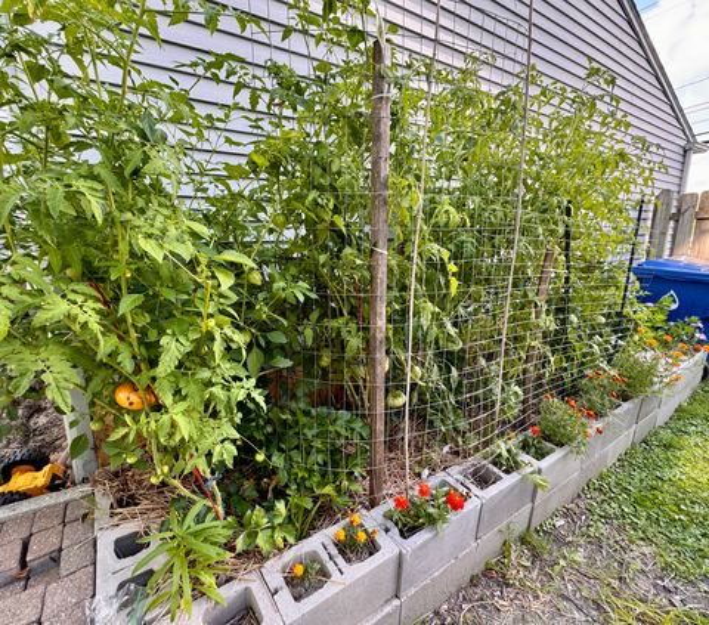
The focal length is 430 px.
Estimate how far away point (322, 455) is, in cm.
146.1
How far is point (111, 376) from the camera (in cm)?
104.2
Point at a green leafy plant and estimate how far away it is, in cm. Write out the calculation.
Pixel: (188, 557)
Opposite edges: (170, 616), (209, 509)
Size in the image = √((209 - 170)² + (616 - 509)²) = 114 px
Real size ≈ 28.4 cm
Depth = focal length · real size / size in the image = 430 · 28.4 / 114 = 107.1 cm
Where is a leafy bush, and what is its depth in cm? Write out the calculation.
Pixel: (563, 424)
Opposite edges: (542, 404), (584, 446)
Size in the image = √((584 - 542)² + (446 - 404)²) = 59 px
Real size ≈ 25.4 cm
Depth = focal length · real size / size in the image = 430 · 25.4 / 59 = 185.1 cm
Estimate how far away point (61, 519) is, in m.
1.428
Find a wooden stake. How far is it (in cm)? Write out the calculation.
Pixel: (377, 266)
Opposite edges: (377, 40), (377, 501)
Size in the image = 501 - 40 = 461 px
Real size ≈ 140.0 cm
Depth = focal length · real size / size in the image = 430 · 140.0 / 461 = 130.6 cm
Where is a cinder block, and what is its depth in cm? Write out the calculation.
Pixel: (432, 538)
Opposite edges: (398, 584), (476, 497)
Size in the image = √((476 - 398)² + (584 - 497)²) = 117 px
Real size ≈ 36.6 cm
Depth = focal length · real size / size in the image = 430 · 36.6 / 117 = 134.5 cm
